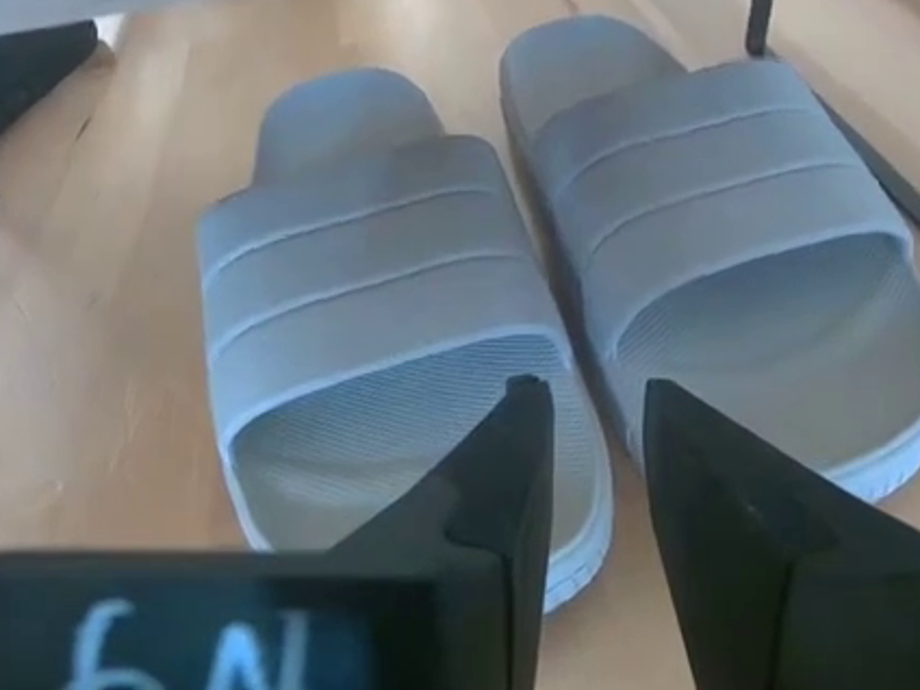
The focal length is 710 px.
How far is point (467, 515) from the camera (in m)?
0.065
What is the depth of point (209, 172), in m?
0.339
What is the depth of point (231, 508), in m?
0.202
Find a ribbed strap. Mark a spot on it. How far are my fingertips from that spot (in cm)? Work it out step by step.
Where the fingertips would meet: at (597, 434), depth: about 10.9 cm
Ribbed strap: at (701, 174), depth: about 19.6 cm
Ahead = object depth - fingertip depth = 19.6 - 10.9 = 8.7 cm
Right of the fingertips: about 3.8 cm
Down from the fingertips: about -5.7 cm
Total distance = sqrt(ahead^2 + right^2 + down^2) = sqrt(8.7^2 + 3.8^2 + (-5.7)^2) = 11.1 cm
